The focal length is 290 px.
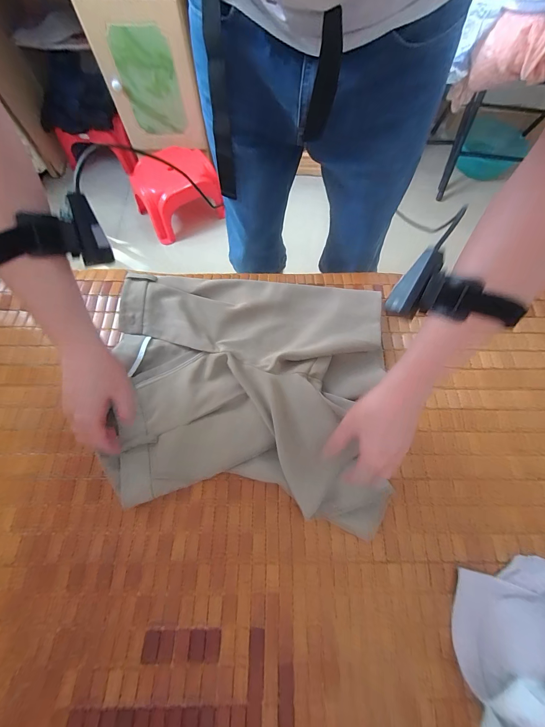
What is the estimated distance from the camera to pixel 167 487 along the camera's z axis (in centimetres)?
38.8

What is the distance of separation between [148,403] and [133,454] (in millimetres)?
75

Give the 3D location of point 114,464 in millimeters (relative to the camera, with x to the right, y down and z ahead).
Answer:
(-209, 133, 386)

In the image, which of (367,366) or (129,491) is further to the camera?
(367,366)

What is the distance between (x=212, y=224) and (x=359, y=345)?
1.038 metres

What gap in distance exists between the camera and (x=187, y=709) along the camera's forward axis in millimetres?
323

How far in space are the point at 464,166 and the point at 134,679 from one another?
6.641 ft

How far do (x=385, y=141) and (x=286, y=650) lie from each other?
701 mm

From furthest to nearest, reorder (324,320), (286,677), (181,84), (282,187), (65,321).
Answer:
(181,84) > (282,187) > (324,320) > (286,677) > (65,321)

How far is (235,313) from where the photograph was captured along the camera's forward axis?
502mm

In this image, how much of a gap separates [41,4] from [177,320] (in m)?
1.311

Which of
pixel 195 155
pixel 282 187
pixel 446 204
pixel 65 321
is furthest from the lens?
pixel 446 204

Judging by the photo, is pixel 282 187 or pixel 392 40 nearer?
pixel 392 40

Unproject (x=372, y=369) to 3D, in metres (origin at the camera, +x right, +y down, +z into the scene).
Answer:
(0.160, 0.009, 0.462)

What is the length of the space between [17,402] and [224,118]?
20.98 inches

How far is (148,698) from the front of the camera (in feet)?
1.066

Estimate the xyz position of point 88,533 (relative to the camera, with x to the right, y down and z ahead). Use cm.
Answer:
(-24.4, 22.6, 38.6)

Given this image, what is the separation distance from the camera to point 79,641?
0.343m

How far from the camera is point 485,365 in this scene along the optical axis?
48.6cm

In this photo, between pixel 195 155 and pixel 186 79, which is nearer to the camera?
pixel 186 79

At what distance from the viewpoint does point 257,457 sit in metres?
0.406

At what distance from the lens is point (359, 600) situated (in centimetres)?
36.7

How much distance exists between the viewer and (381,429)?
28.8 cm
